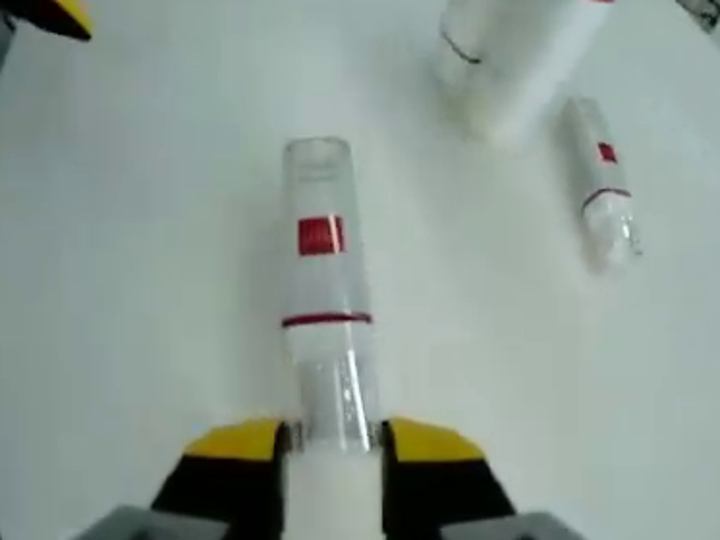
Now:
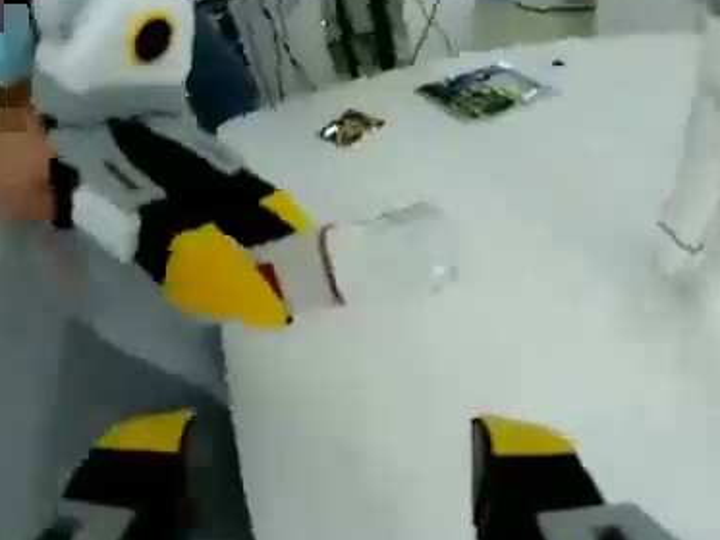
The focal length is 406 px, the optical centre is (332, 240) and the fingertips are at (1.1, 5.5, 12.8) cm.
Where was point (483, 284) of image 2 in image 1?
[235, 78]
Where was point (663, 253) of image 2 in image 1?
[440, 65]
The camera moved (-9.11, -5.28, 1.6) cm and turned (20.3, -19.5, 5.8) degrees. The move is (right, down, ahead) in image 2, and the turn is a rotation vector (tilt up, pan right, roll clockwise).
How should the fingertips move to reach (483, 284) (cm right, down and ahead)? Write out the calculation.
In image 1: (235, 78)
Lens distortion: too large to triangulate
Depth by eye ≈ 26.9 cm
Right of the camera ≈ 10.5 cm
Down from the camera ≈ 3.1 cm
From the fingertips = (right, down, depth) - fingertips = (10.5, 3.1, 26.9) - (1.1, 5.5, 12.8) = (9.4, -2.4, 14.1) cm
If I closed now, would that point be between the fingertips? no
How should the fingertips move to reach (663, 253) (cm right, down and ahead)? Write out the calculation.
In image 1: (440, 65)
Lens distortion: too large to triangulate
Depth by eye ≈ 22.5 cm
Right of the camera ≈ 24.3 cm
Down from the camera ≈ 1.0 cm
From the fingertips = (right, down, depth) - fingertips = (24.3, 1.0, 22.5) - (1.1, 5.5, 12.8) = (23.2, -4.5, 9.7) cm
If I closed now, would that point be between the fingertips? no
